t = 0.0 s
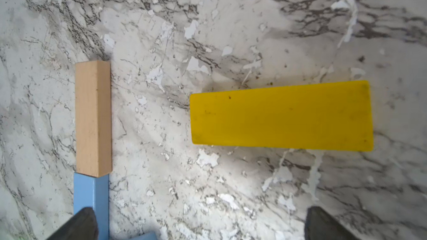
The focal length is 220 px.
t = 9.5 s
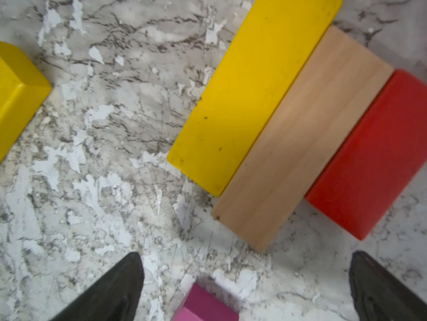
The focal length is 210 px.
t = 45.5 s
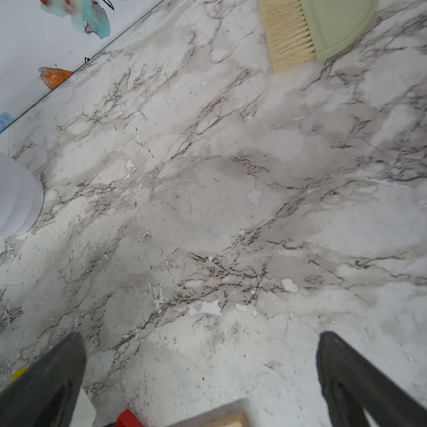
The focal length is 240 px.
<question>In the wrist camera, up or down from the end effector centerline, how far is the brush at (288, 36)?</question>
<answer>12.9 centimetres up.</answer>
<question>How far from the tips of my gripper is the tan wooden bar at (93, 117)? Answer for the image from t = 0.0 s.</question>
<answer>Approx. 12.4 centimetres.</answer>
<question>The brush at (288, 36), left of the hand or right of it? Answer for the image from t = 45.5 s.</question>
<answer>Right.</answer>
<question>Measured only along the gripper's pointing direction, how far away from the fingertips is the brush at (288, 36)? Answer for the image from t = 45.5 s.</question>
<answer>Approx. 23.2 centimetres.</answer>
